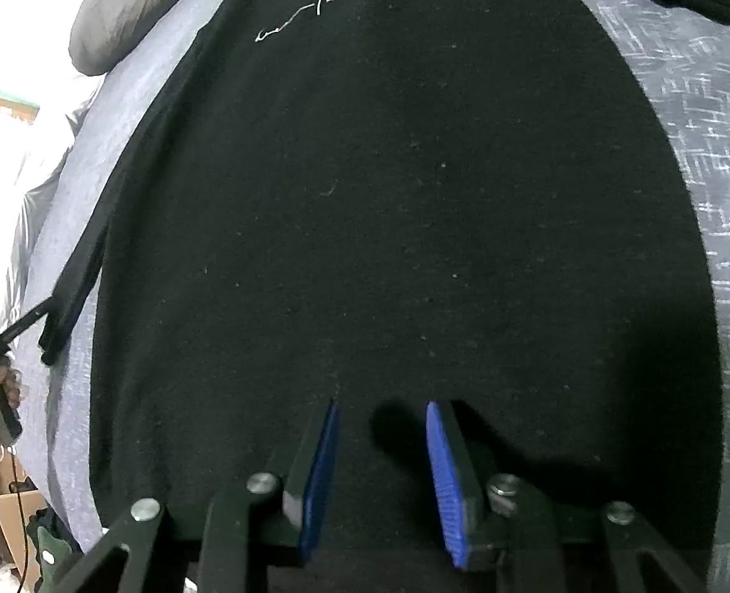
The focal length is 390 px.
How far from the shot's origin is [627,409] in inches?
3.61

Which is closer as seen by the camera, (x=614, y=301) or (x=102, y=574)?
(x=102, y=574)

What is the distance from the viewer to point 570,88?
12.5cm

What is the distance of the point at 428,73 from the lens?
0.545 feet

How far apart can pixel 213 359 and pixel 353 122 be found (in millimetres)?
148

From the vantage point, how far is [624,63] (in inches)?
4.42

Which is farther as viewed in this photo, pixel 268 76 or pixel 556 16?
pixel 268 76

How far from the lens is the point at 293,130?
21.2 cm

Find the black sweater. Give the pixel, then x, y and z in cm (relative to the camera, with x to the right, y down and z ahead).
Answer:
[397,183], at (1.4, -4.9, 16.0)

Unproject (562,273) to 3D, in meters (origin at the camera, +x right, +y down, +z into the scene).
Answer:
(0.065, -0.008, 0.115)

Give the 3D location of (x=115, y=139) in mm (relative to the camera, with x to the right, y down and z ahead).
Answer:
(-427, -272, 517)

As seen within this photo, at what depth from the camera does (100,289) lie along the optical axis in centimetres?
28.8

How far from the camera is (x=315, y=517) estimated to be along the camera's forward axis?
0.07 metres

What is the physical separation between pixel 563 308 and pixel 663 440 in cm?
5.5

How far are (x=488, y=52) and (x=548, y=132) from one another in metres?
0.06

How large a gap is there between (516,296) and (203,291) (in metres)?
0.18

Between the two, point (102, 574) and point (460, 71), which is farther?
point (460, 71)

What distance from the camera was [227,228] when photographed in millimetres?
224
